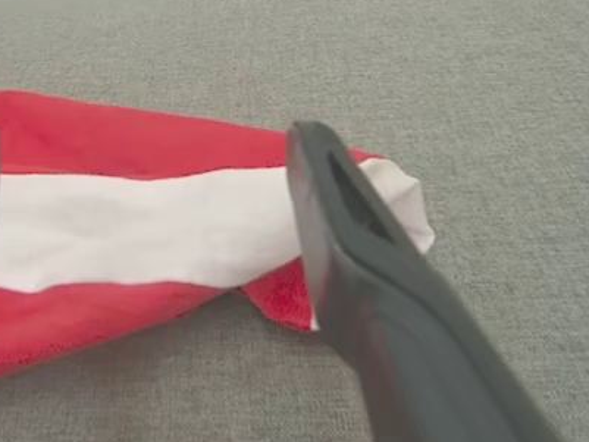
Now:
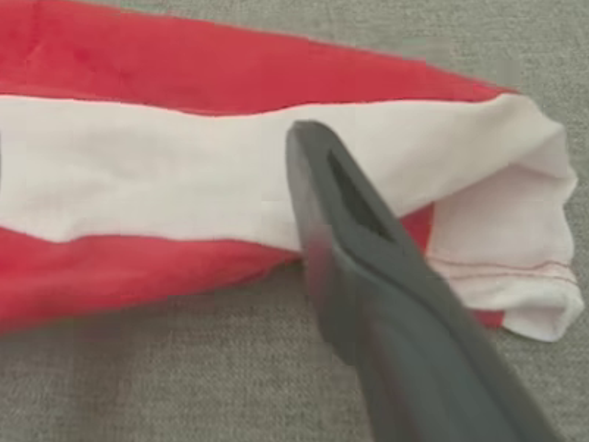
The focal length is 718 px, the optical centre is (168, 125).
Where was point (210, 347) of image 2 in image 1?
[143, 384]
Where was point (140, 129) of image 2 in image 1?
[83, 205]
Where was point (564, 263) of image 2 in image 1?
hidden
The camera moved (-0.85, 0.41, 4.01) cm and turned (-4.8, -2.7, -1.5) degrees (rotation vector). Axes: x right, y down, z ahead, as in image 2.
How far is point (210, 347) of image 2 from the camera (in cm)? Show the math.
In image 1: (143, 384)
Lens distortion: small
Without the rotation = (143, 384) rotated by (4.8, 2.7, 1.5) degrees = (171, 317)
Disparity in x = 171 - 210 = -39 px
Pixels from centre = 171 - 168 = 3 px
Depth = (focal length * move right - pixels from centre * move ahead) / disparity = (718 * (-0.85) - 3 * 4.01) / (-39) = (-610.3 - 12.03) / (-39) = -622.33 / (-39) = 16.0 cm
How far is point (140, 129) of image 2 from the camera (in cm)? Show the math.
In image 1: (83, 205)
Lens distortion: small
Without the rotation = (83, 205) rotated by (4.8, 2.7, 1.5) degrees = (116, 143)
Disparity in x = 116 - 140 = -24 px
Pixels from centre = 116 - 168 = -52 px
Depth = (focal length * move right - pixels from centre * move ahead) / disparity = (718 * (-0.85) - (-52) * 4.01) / (-24) = (-610.3 - (-208.52)) / (-24) = -401.78 / (-24) = 16.7 cm
